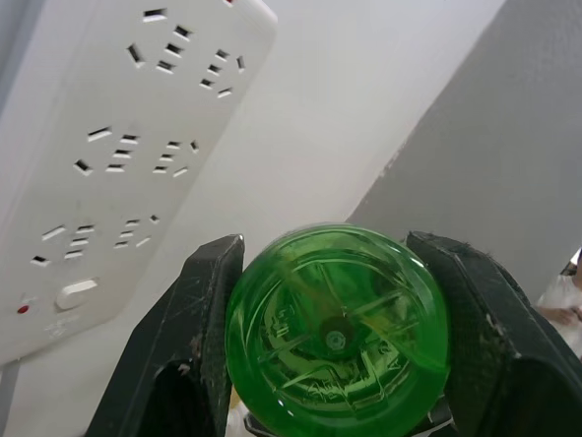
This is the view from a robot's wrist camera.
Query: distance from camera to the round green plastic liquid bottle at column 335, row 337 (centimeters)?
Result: Roughly 8.0cm
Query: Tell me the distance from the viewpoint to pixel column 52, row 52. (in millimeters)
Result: Roughly 94mm
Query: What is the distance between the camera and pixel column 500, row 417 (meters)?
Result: Roughly 0.061m
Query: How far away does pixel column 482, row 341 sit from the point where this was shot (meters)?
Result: Roughly 0.064m
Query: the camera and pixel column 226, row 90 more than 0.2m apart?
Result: No
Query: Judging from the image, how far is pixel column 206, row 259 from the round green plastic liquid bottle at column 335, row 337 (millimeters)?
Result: Roughly 31mm
